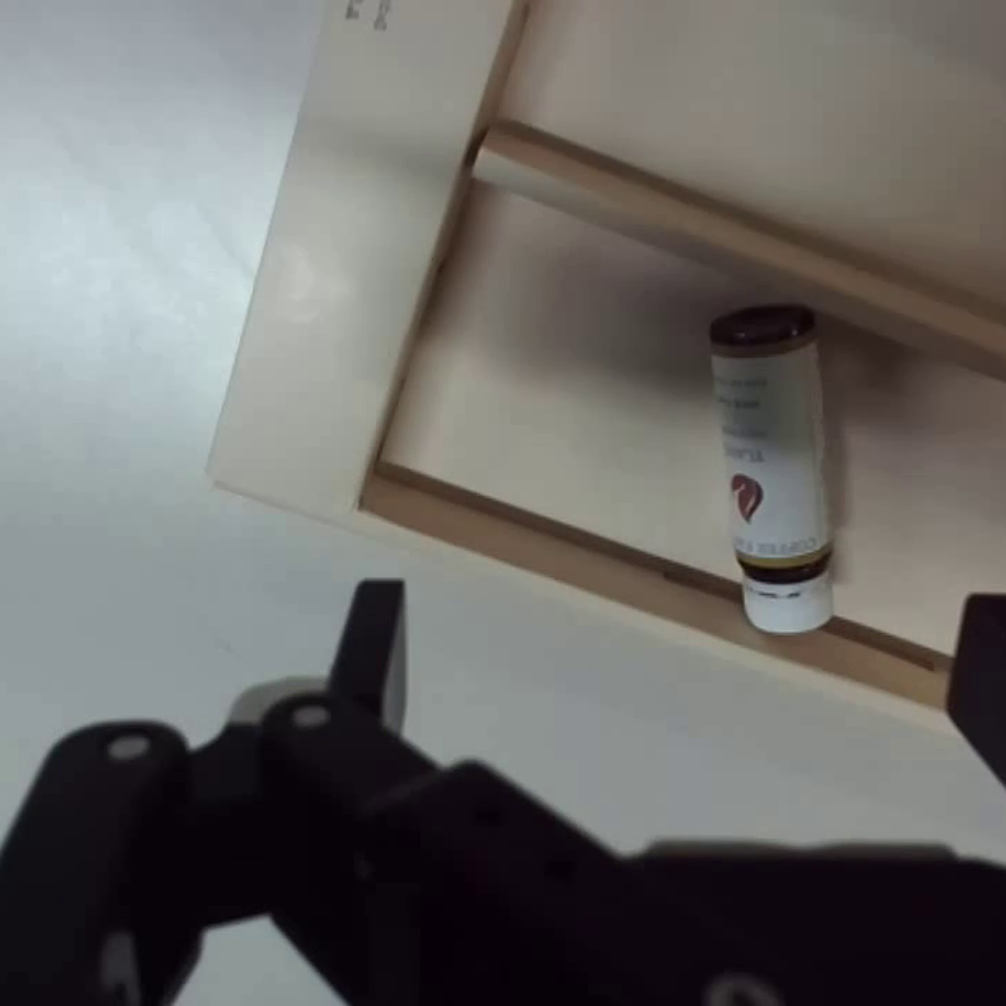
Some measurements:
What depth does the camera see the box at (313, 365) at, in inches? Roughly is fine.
Approximately 9 in
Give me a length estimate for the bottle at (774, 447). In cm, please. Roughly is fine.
Approximately 8 cm
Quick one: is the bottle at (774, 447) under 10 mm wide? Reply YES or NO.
NO
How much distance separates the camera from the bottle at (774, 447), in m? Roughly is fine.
Approximately 0.24 m
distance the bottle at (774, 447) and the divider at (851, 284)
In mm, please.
Approximately 40 mm
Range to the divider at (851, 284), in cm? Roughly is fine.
Approximately 23 cm
